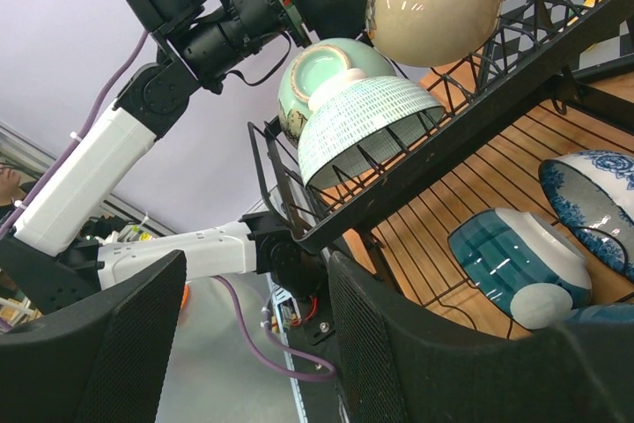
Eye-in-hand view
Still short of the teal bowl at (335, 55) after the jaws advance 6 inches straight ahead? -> Yes.
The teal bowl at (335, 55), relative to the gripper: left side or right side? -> I'm going with right.
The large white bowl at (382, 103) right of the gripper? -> Yes.
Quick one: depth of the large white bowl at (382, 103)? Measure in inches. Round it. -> Approximately 9 inches.
